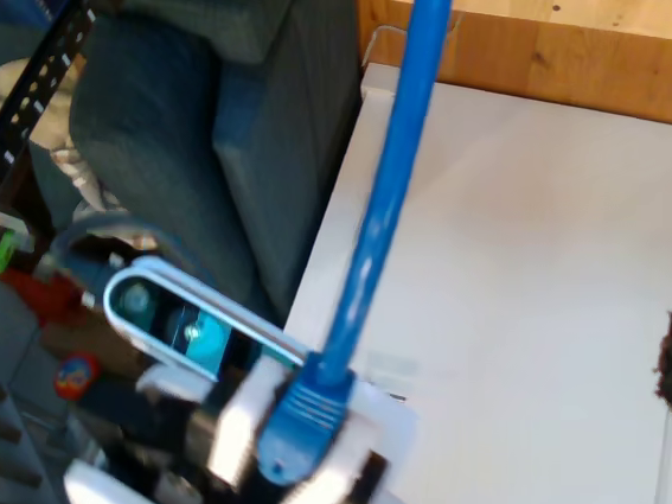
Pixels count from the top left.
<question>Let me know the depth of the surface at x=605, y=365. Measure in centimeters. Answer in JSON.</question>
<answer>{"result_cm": 170.7}</answer>
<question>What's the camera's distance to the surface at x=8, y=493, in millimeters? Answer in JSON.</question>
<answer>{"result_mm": 3392}</answer>
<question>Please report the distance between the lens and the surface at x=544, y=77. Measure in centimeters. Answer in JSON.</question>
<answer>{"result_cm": 195.1}</answer>
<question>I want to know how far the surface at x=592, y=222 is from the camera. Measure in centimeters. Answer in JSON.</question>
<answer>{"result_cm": 185.9}</answer>
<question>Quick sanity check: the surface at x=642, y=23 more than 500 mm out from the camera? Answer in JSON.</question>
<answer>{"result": true}</answer>
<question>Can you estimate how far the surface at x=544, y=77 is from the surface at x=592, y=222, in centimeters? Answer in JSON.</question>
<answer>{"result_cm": 41.6}</answer>
